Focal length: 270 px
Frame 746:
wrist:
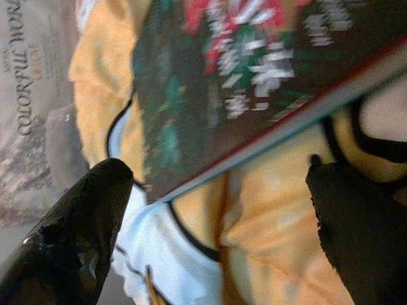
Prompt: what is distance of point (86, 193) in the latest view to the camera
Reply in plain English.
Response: It's about 73 millimeters away.

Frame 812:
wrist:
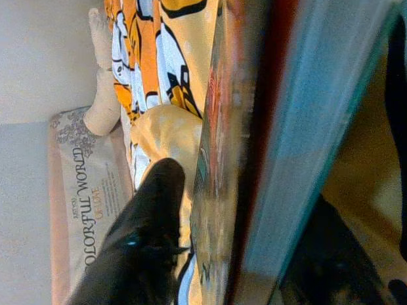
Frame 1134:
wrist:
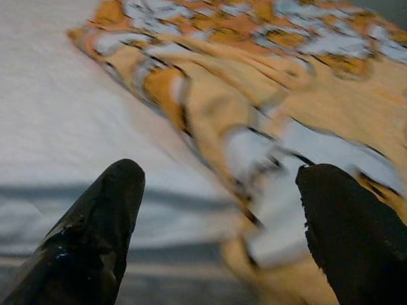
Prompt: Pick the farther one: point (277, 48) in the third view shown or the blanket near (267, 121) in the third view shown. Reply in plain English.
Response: Point (277, 48) in the third view shown, it's more distant.

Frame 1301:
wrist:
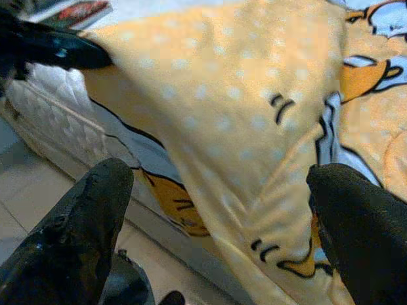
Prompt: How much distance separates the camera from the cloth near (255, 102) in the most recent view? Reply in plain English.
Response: Approximately 224 millimeters.

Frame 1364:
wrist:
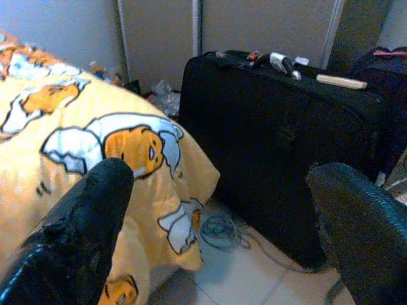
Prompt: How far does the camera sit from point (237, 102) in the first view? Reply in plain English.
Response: Roughly 100 millimeters.

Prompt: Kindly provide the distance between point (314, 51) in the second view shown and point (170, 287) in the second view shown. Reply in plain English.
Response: Around 68 millimeters.

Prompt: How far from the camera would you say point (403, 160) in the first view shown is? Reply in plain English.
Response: Somewhere near 84 millimeters.

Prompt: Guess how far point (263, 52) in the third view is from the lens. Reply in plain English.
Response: Around 590 millimeters.

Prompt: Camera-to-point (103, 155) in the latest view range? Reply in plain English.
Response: Around 488 millimeters.

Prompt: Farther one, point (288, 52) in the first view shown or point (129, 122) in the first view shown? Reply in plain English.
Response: Farther: point (129, 122) in the first view shown

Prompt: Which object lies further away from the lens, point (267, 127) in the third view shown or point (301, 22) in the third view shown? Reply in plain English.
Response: My answer is point (301, 22) in the third view shown.

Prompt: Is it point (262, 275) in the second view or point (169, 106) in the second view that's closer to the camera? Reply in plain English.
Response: Closer: point (262, 275) in the second view

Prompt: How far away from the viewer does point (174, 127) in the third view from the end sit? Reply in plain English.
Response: 396 millimeters from the camera.

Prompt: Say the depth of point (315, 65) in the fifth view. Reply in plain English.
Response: Looks like 915 millimeters.

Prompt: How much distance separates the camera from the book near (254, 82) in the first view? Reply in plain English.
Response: The depth is 91 millimeters.

